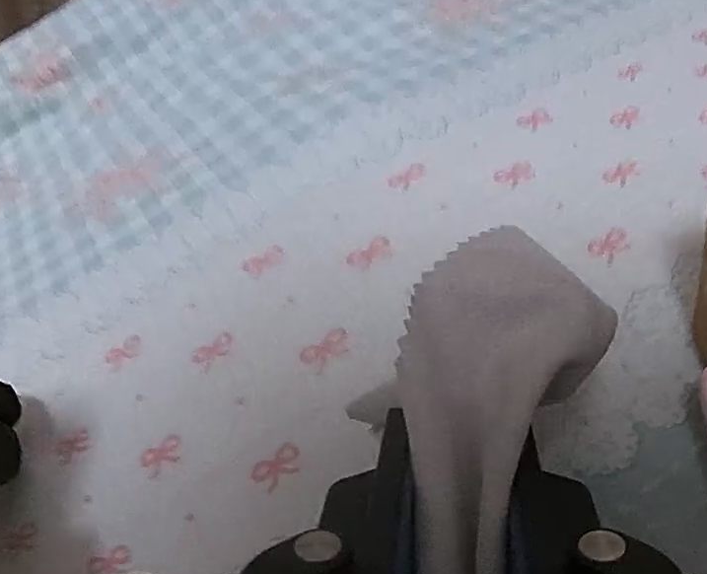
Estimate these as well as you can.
Of the thin grey cloth at (x=501, y=362) and point (x=627, y=208), the shallower in depth is the thin grey cloth at (x=501, y=362).
The camera sees point (x=366, y=535) at a depth of 83 mm.
The distance between the camera and point (x=310, y=421) comes out to 179 mm.
Point (x=497, y=391) sits 107 mm from the camera.
The estimated depth of point (x=247, y=257) from the camera is 230 mm.
